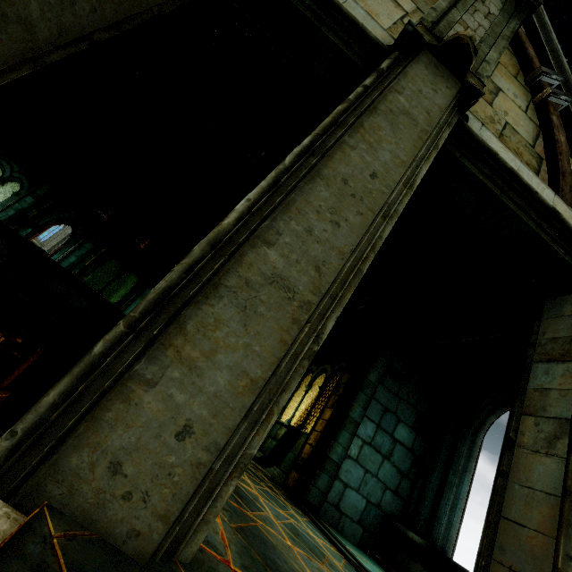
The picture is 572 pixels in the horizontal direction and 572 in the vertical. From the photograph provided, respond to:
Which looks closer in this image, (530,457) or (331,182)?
(331,182)

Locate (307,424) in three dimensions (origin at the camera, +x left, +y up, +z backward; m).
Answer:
(-0.56, -3.66, -7.57)

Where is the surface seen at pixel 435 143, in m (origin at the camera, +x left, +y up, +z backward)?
(-1.33, 1.27, -2.54)

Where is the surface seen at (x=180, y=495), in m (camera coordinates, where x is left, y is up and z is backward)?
(0.39, -0.78, -1.07)

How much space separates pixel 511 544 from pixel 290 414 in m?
7.48

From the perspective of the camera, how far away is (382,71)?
2.58 metres

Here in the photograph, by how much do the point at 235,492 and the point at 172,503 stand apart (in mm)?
2184

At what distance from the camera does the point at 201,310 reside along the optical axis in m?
1.28

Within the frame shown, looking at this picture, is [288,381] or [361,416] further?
[361,416]

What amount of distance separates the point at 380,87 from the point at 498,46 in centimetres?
205

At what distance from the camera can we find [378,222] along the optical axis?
200 cm

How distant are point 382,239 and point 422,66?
174 cm

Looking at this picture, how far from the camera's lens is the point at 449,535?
4988 millimetres

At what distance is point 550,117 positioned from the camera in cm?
407

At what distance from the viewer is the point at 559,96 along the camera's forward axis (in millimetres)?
4195

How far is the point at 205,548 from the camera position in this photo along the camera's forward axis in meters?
1.39

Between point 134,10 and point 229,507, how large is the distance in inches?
153

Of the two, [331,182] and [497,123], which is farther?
[497,123]

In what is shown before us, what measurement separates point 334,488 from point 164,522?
5.38 meters

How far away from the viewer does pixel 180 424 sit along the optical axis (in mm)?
1131

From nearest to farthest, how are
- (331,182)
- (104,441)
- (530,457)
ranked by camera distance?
(104,441) < (331,182) < (530,457)

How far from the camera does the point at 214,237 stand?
1.58 m

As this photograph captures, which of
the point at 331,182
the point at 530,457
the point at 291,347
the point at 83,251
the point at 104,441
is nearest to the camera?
the point at 104,441
